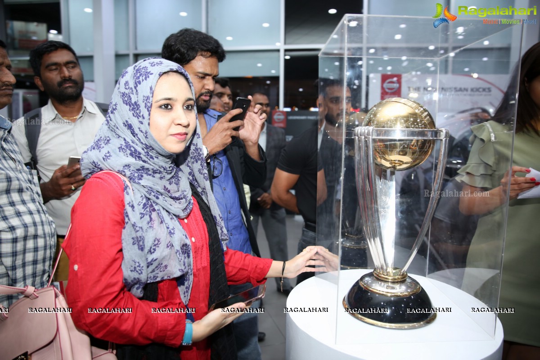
farther from camera: the black smartphone at (242, 297) or the man holding phone at (58, 133)? Tell me briefly.
It would be the man holding phone.
how long is the thing, the black smartphone at (242, 297)
Answer in inches. Tell me briefly.
It measures roughly 5 in.
